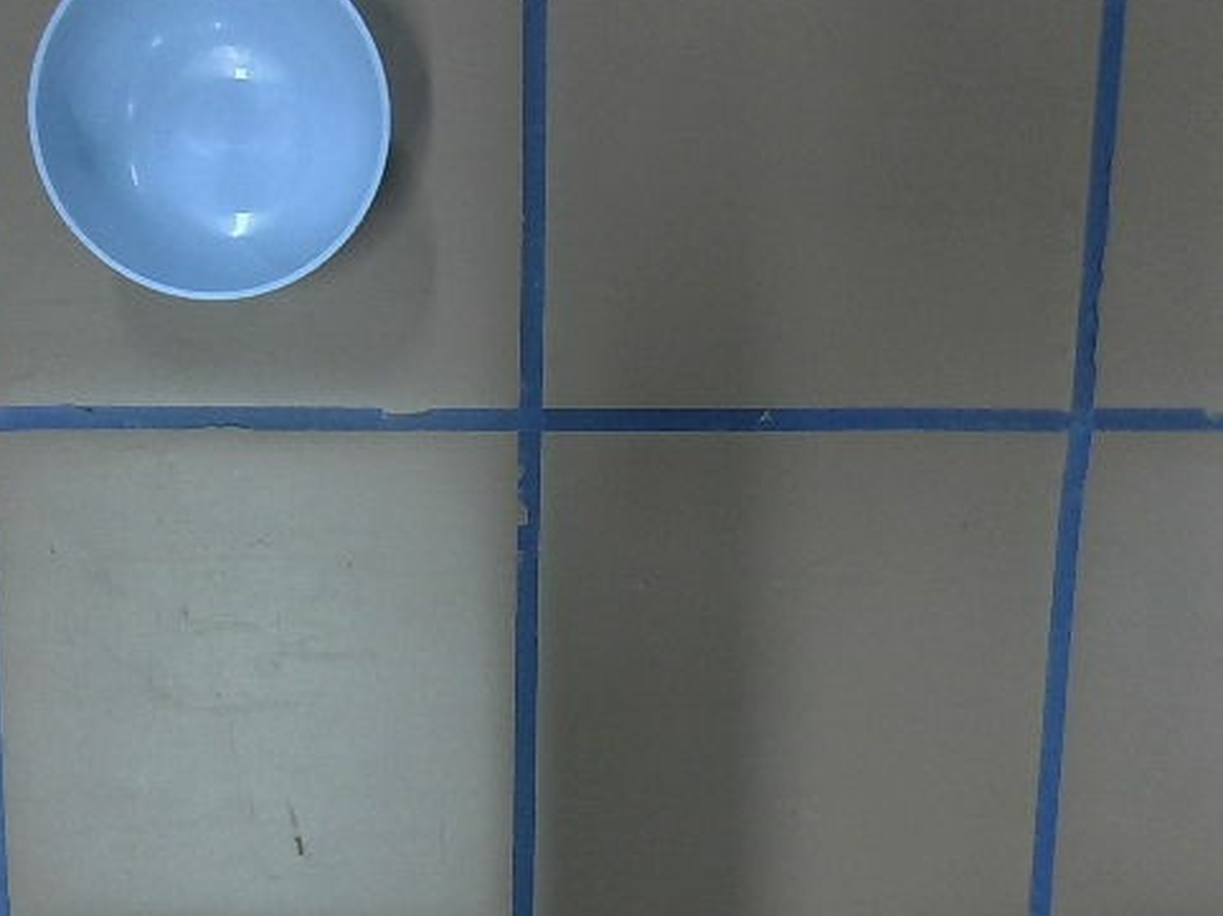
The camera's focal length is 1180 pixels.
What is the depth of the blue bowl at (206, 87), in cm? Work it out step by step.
Actual span ~ 13.4 cm
Edges: (29, 120), (389, 120)
Apparent span = 389 - 29 = 360 px
Distance from the camera = focal length * actual span / apparent span = 1180 * 13.4 / 360 = 43.9 cm
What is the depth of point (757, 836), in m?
0.541
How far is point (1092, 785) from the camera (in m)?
0.539
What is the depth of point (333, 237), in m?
0.450
